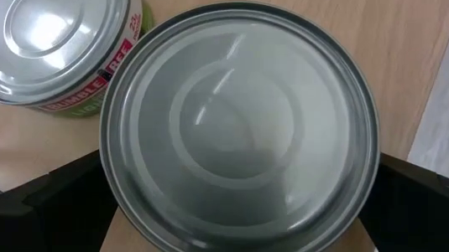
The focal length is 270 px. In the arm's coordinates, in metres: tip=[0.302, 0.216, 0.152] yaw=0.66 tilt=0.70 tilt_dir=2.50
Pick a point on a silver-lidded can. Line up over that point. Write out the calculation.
Silver-lidded can: at (241, 154)
Going straight down, the gripper lands at: (233, 151)
Offset right in the image ~ 0.007 m
Offset up in the image ~ -0.006 m
Image right, in the arm's axes = (cos(yaw), sin(yaw)) = (cos(0.66), sin(0.66)) = (0.790, 0.613)
Image up, in the arm's axes = (-sin(yaw), cos(yaw)) = (-0.613, 0.790)
Move = offset right * image right + offset up * image up = 0.007 * (0.790, 0.613) + (-0.006) * (-0.613, 0.790) = (0.009, 0.000) m
Target = tip + move = (0.302, 0.216) + (0.009, 0.000) = (0.311, 0.216) m
Length of the move = sqrt(0.009**2 + 0.000**2) = 0.009 m
Lined up already (within 0.02 m)? 0.009 < 0.02, so yes
